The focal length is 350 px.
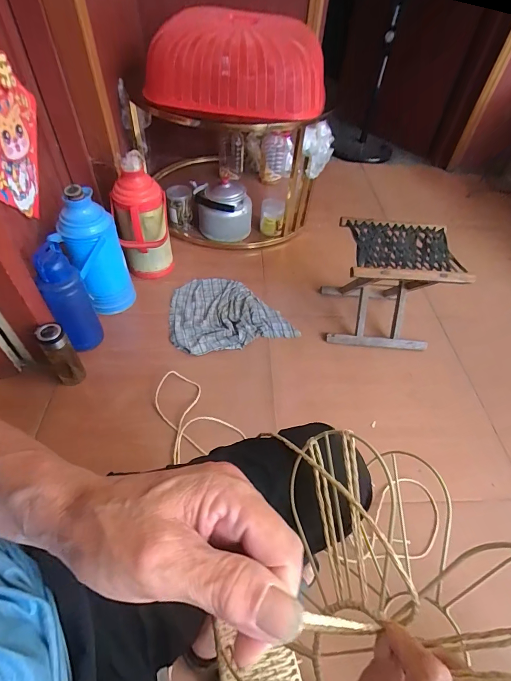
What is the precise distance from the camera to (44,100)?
0.886 meters

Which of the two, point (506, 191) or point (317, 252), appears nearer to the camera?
point (317, 252)

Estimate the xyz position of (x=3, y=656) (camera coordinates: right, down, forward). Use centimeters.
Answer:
(-17.9, 22.4, 24.9)

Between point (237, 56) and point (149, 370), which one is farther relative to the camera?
point (237, 56)

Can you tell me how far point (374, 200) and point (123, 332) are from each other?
1403 mm

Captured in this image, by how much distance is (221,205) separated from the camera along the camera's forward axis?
49.26 inches

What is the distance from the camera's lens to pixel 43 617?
0.289 metres

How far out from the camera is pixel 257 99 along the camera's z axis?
123.5 cm

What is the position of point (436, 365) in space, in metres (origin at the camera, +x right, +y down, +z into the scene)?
(0.551, 0.077, 1.065)

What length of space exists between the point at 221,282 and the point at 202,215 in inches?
11.42

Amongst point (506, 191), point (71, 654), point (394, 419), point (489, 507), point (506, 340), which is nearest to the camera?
point (71, 654)

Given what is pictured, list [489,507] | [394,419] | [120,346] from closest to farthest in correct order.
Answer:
[489,507] → [394,419] → [120,346]

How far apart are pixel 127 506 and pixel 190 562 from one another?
1.67 inches

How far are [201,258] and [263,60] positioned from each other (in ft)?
2.143

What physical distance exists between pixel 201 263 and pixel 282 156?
2.493 feet

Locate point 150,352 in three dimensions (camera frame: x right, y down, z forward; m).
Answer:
(-0.309, 0.035, 1.034)

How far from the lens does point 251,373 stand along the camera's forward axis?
39.46 inches

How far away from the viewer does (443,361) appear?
1083 millimetres

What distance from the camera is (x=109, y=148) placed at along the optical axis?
1.002 metres

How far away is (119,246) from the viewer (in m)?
0.977

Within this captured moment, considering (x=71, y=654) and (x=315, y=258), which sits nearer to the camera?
(x=71, y=654)

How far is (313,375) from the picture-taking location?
1015 millimetres

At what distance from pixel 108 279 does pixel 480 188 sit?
77.37 inches
